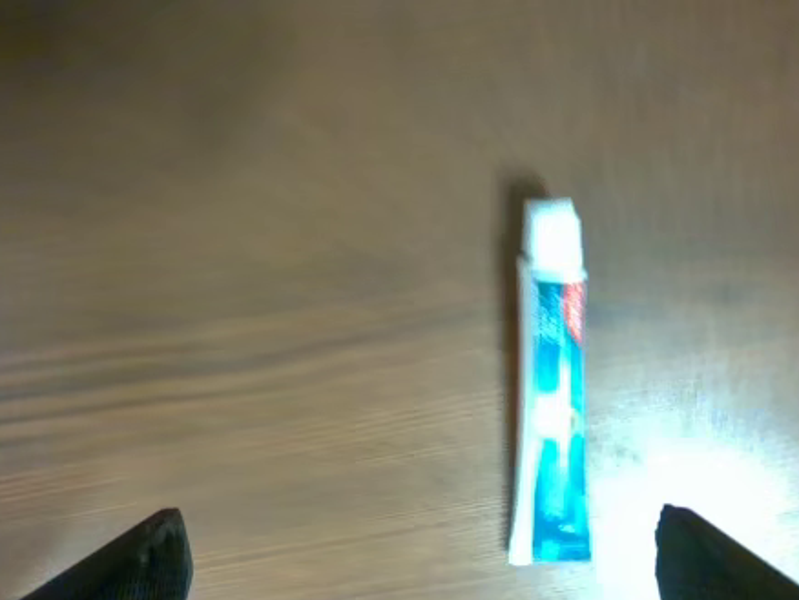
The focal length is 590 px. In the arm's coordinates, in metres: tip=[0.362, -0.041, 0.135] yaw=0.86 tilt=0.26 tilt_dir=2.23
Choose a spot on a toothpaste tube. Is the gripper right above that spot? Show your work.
Toothpaste tube: pixel (549, 520)
Where the gripper would land: (392, 354)
Offset right in the picture ~ 0.061 m
Offset up in the picture ~ -0.063 m
Picture right, in the arm's axes = (cos(yaw), sin(yaw)) = (cos(0.86), sin(0.86)) = (0.652, 0.758)
Picture up, in the arm's axes = (-sin(yaw), cos(yaw)) = (-0.758, 0.652)
Move = offset right * picture right + offset up * picture up = 0.061 * (0.652, 0.758) + (-0.063) * (-0.758, 0.652) = (0.088, 0.005) m
New position = tip + move = (0.362, -0.041) + (0.088, 0.005) = (0.450, -0.036) m
Length of the move = sqrt(0.088**2 + 0.005**2) = 0.088 m
Lined up (within 0.02 m)? 0.088 >= 0.02, so no
